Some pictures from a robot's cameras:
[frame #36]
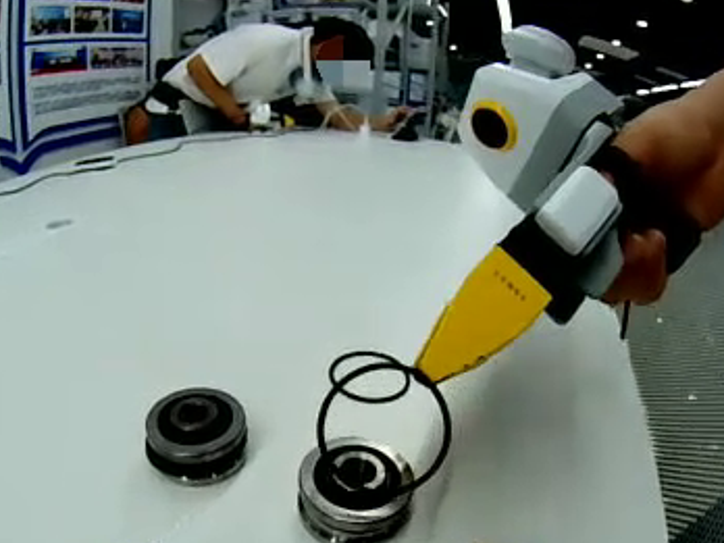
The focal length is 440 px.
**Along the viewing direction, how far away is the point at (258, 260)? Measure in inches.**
14.4

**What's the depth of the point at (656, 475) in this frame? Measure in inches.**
6.8

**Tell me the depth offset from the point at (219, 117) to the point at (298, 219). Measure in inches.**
-44.7

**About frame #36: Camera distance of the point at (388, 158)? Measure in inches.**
39.7

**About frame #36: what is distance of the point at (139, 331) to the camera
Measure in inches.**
9.7

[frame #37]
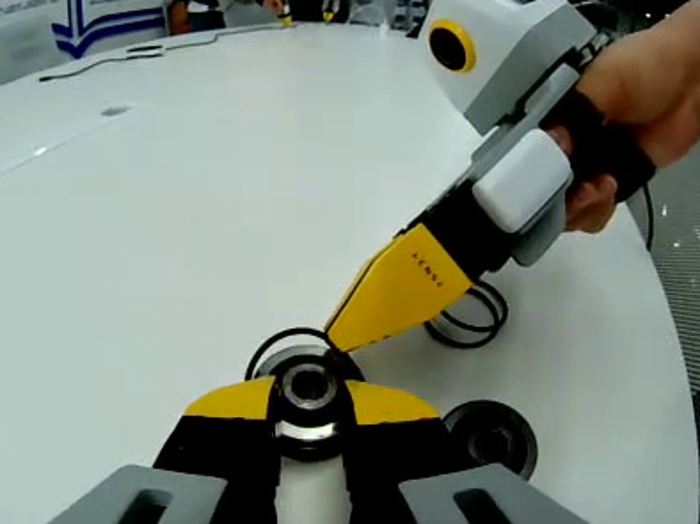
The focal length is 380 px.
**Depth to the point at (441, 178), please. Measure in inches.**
12.2

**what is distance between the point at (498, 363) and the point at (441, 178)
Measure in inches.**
7.3

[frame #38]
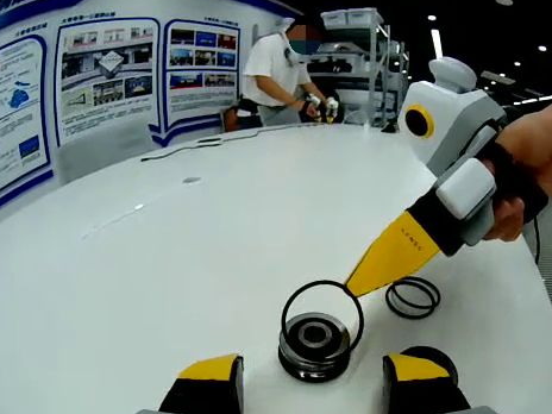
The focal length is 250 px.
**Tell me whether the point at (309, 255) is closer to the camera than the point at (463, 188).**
no

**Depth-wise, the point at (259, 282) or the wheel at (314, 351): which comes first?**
wheel at (314, 351)

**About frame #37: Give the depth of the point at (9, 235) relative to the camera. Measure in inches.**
7.3

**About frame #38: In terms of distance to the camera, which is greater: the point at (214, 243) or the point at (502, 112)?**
point at (214, 243)

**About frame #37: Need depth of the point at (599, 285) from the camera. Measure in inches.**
8.7

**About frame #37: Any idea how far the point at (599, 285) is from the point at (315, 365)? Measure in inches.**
8.0

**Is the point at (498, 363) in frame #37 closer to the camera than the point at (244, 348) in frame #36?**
yes

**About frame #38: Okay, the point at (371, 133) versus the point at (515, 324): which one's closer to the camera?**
point at (515, 324)

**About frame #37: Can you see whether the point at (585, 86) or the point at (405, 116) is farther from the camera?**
point at (405, 116)

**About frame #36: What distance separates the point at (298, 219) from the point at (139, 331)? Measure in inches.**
10.5

